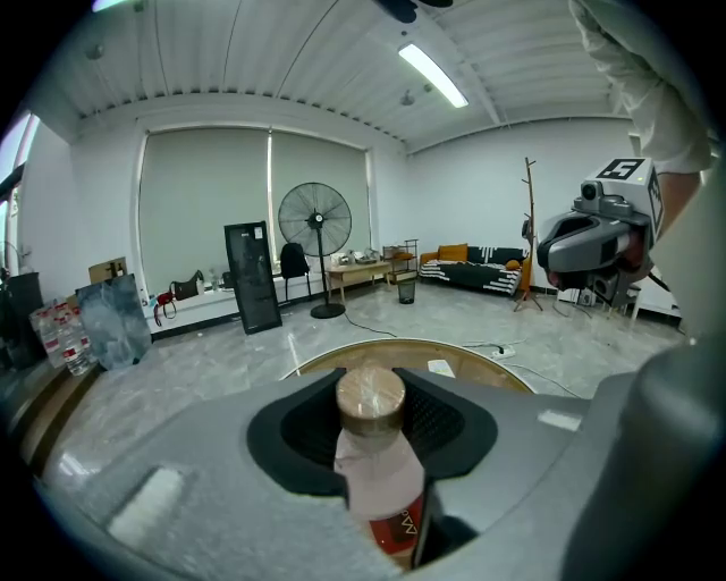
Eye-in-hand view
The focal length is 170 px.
Operator: How far into the scene is the black panel @ x=251, y=276, counting from the camera?
A. 0.81 m
B. 1.43 m
Robot: B
Operator: Pixel x=343, y=157 and the standing fan @ x=314, y=234: which of them is farther from the lens?
A. pixel x=343, y=157
B. the standing fan @ x=314, y=234
Robot: A
Operator: What distance is there between the sofa @ x=481, y=272 and the black panel @ x=251, y=276?
A. 5.26 m
B. 9.96 m
C. 2.78 m
D. 18.85 m
Robot: C
Operator: The sofa @ x=481, y=272 — depth?
A. 3.23 m
B. 2.12 m
C. 4.94 m
Robot: B
Operator: Estimate the distance from the camera to pixel x=382, y=279.
A. 3.28 m
B. 1.93 m
Robot: A
Operator: Let me know the depth of pixel x=440, y=271.
A. 2.60 m
B. 4.46 m
Robot: A
Operator: What's the depth of pixel x=361, y=227 in this frame?
A. 1.02 m
B. 1.75 m
C. 3.00 m
D. 0.60 m
Robot: C
Operator: i need the depth for pixel x=330, y=176
A. 0.60 m
B. 2.45 m
C. 1.53 m
D. 0.96 m
Robot: B
